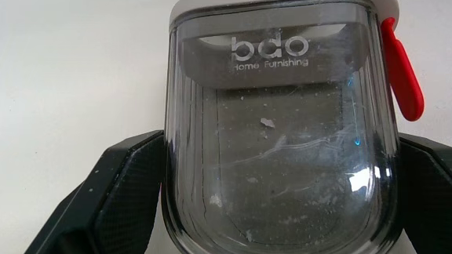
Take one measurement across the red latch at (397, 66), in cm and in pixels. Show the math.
Actual size ≈ 3.2 cm
Opposite edges: (381, 24), (418, 119)
Apparent size = sqrt((418 - 381)^2 + (119 - 24)^2) = 102 px
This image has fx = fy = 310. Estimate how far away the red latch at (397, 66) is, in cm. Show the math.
Depth = focal length * actual size / apparent size = 310 * 3.2 / 102 = 9.7 cm
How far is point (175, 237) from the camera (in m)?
0.082
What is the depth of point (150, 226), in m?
0.087
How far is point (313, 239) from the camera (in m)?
0.077
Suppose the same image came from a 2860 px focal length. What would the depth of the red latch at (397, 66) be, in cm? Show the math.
Depth = focal length * actual size / apparent size = 2860 * 3.2 / 102 = 89.7 cm
